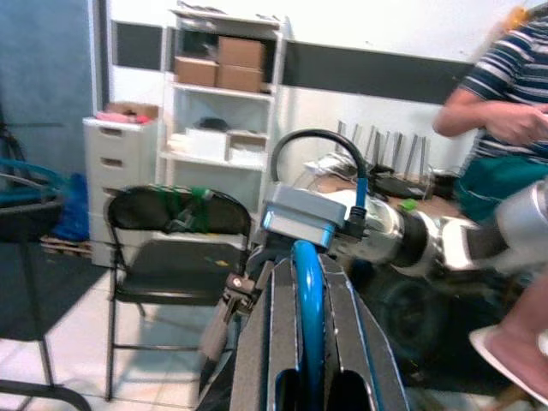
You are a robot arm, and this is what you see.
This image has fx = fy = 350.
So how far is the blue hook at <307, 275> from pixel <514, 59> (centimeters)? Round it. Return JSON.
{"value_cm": 118}
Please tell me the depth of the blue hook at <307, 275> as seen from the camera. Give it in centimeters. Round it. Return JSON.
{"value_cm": 9}
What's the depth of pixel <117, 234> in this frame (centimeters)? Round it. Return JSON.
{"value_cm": 104}
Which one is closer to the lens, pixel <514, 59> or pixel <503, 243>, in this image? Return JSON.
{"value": "pixel <503, 243>"}
